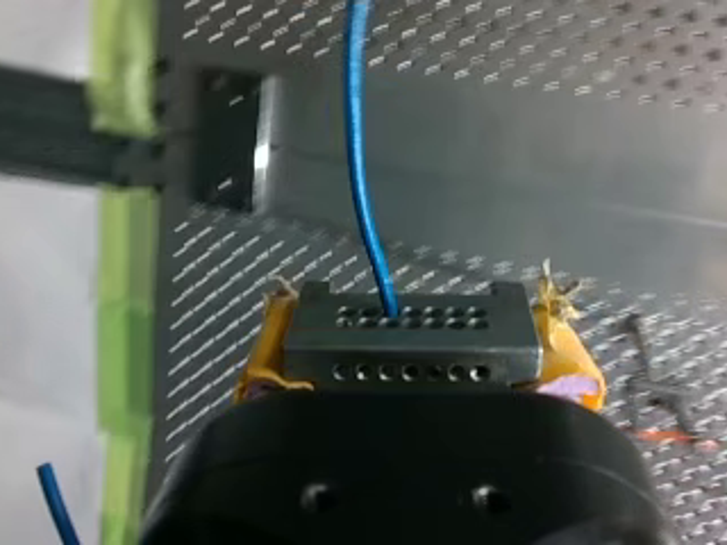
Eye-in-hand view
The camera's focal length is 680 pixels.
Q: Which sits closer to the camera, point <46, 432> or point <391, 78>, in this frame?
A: point <391, 78>
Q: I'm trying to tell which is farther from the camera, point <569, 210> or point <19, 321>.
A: point <19, 321>
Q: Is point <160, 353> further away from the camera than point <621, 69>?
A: yes
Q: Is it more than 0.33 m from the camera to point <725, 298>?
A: yes
